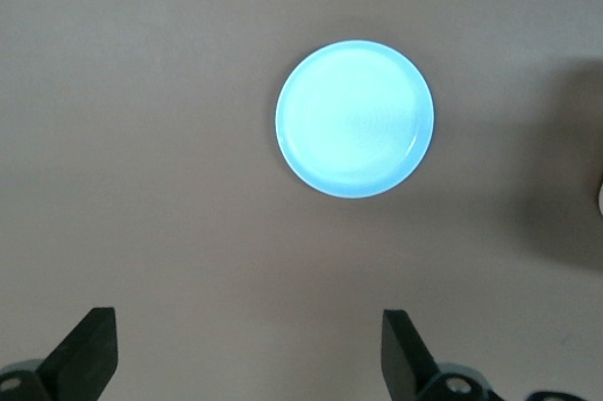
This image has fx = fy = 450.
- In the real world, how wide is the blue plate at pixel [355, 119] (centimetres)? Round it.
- I'd say 19 cm.
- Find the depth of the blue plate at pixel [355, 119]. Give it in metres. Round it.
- It's about 0.54 m away.
